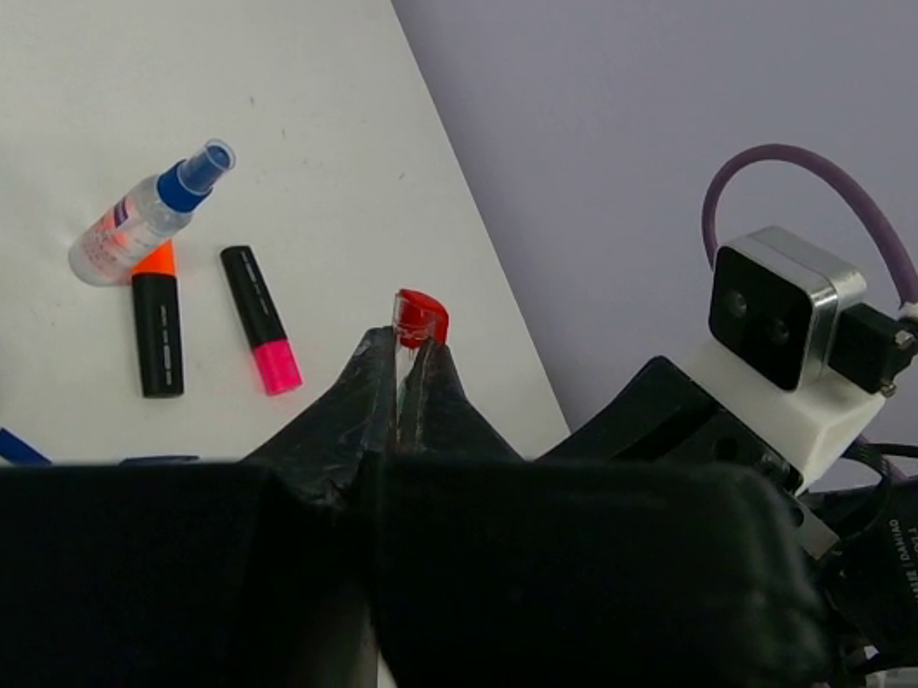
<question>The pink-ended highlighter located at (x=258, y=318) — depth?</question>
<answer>0.45 m</answer>
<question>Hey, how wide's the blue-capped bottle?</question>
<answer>0.03 m</answer>
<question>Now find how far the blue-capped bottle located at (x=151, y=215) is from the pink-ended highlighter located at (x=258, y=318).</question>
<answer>0.13 m</answer>
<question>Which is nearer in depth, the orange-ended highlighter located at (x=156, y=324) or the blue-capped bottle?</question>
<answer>the blue-capped bottle</answer>
